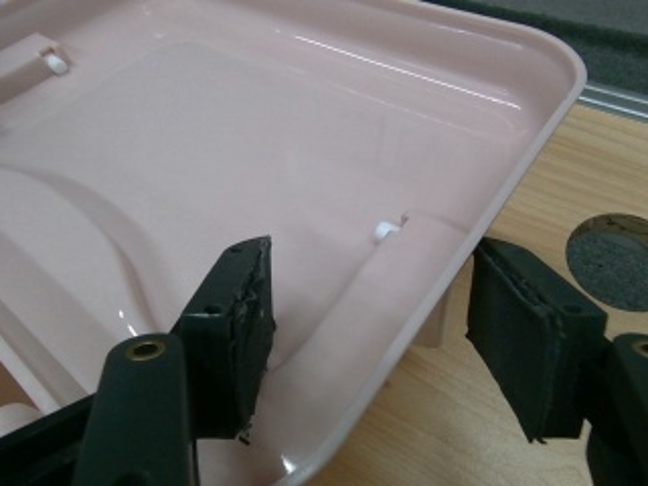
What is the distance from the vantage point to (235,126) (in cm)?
16.1

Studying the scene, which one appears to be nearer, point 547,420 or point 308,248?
point 547,420

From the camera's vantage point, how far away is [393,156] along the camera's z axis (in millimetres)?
132

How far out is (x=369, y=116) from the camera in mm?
147

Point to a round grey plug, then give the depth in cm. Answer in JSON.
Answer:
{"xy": [628, 262], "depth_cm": 19.3}

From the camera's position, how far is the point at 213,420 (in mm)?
72

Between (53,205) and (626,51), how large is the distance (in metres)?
1.247

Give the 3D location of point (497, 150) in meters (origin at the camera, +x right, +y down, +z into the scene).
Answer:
(0.048, -0.026, 0.121)

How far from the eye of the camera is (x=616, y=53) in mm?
1004

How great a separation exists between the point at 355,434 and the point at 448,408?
0.039 meters

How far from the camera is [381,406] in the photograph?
0.180 m

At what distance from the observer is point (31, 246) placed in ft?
0.420

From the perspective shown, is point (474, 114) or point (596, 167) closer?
point (474, 114)

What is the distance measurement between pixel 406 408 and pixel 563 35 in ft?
3.949

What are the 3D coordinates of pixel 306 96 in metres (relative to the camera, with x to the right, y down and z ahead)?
(-0.006, -0.054, 0.162)

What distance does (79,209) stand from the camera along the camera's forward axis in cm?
13.9

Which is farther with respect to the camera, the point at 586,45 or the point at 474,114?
the point at 586,45

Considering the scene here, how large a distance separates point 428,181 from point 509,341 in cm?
5.4
